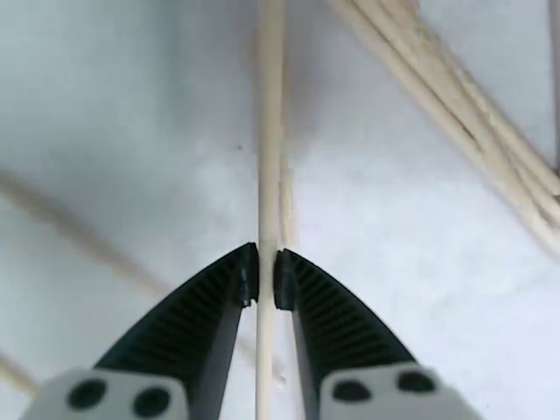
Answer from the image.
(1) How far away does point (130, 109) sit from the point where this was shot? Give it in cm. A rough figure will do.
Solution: I'd say 14 centimetres.
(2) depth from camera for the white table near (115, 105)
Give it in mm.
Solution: That's 136 millimetres.
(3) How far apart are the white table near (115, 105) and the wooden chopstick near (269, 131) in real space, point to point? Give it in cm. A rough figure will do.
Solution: 5 centimetres or so.
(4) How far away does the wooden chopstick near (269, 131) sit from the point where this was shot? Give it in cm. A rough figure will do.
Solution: About 14 centimetres from the camera.
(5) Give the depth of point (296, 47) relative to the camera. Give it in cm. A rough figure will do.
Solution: 13 centimetres, roughly.
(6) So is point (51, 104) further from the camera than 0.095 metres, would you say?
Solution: yep
